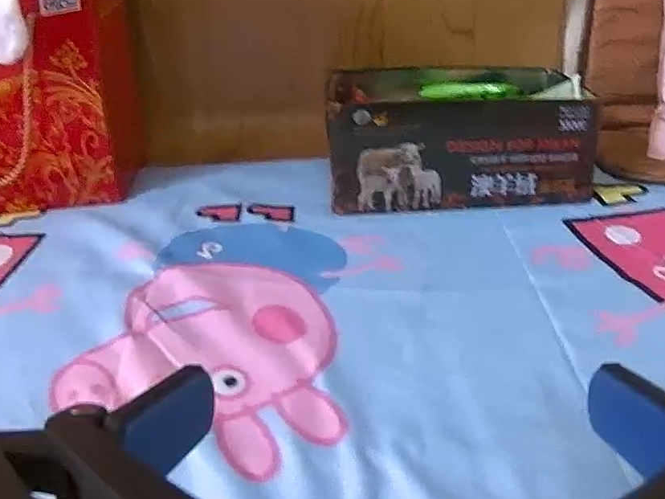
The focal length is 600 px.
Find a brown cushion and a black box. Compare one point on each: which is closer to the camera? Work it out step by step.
Brown cushion: pixel (624, 11), depth ≈ 53.7 cm
Black box: pixel (401, 149), depth ≈ 42.0 cm
Depths: 42.0 < 53.7
Answer: black box
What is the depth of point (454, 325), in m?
0.324
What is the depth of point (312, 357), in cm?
29.9
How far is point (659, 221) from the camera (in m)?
0.426
